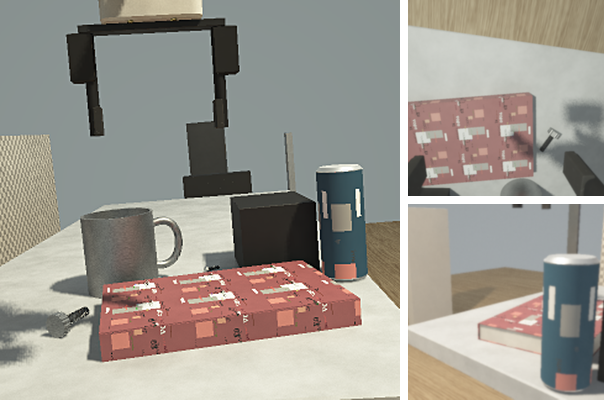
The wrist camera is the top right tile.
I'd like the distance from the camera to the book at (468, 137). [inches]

From the lens, the book at (468, 137) is about 11.1 inches away.

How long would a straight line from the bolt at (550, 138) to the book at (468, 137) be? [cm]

Straight-line distance, the bolt at (550, 138) to the book at (468, 137): 15.1 centimetres.

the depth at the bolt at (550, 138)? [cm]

From the lens, the bolt at (550, 138) is about 31.1 centimetres away.

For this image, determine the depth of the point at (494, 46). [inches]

Relative to the camera, the point at (494, 46) sits at a depth of 10.7 inches.

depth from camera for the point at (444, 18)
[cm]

Looking through the camera, the point at (444, 18) is about 93.0 centimetres away.

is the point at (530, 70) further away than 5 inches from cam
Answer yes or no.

yes

